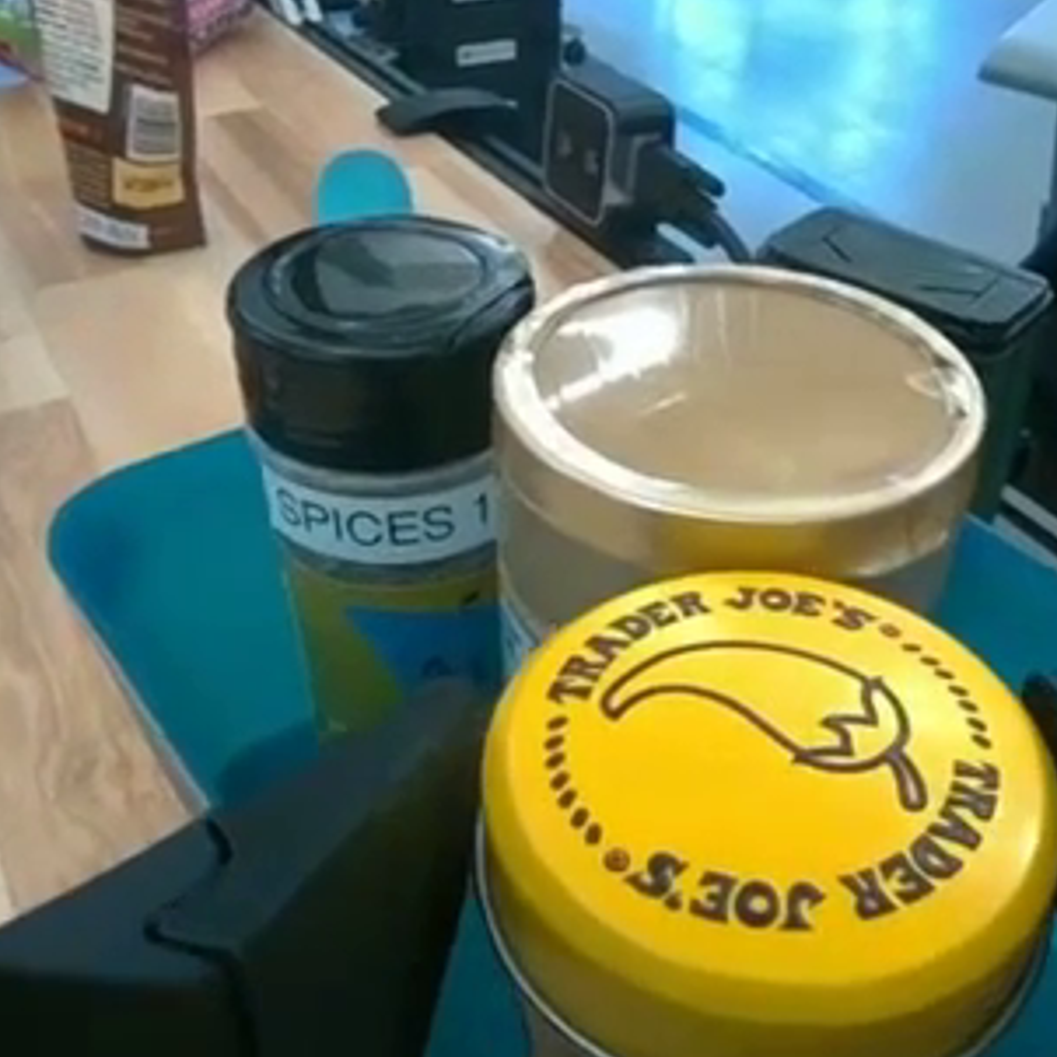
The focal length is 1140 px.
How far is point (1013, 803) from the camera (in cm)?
8.6
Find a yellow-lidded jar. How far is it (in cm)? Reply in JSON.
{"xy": [768, 813], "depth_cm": 8.6}
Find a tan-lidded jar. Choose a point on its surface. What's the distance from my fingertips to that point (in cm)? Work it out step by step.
Where the fingertips would meet: pixel (767, 730), depth ≈ 11.0 cm
Tan-lidded jar: pixel (736, 425), depth ≈ 13.3 cm
Forward = object depth - fingertip depth = 13.3 - 11.0 = 2.3 cm
Right of the fingertips ≈ -0.1 cm
Down from the fingertips ≈ -3.2 cm
Straight-line distance = √(forward² + right² + down²) = √(2.3² + (-0.1)² + (-3.2)²) = 3.9 cm
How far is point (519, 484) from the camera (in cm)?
12.8
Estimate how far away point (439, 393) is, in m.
0.15
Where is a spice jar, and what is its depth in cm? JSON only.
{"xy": [376, 418], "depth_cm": 15.5}
